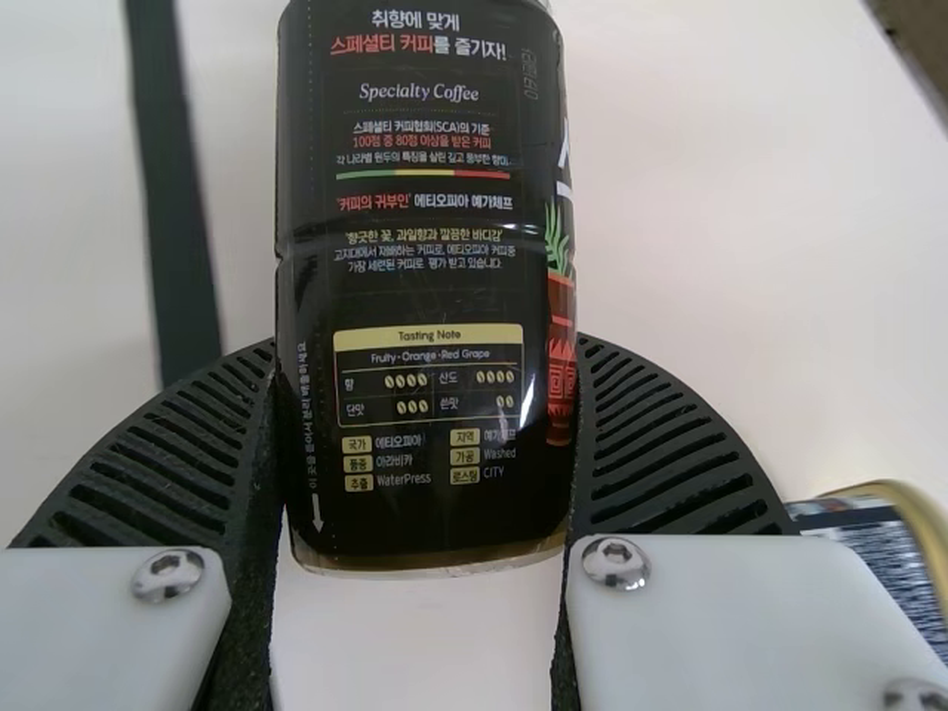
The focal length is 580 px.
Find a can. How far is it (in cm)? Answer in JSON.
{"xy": [425, 240], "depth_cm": 9.5}
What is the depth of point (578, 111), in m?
0.232
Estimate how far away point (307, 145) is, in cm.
9.8
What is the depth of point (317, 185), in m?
0.097
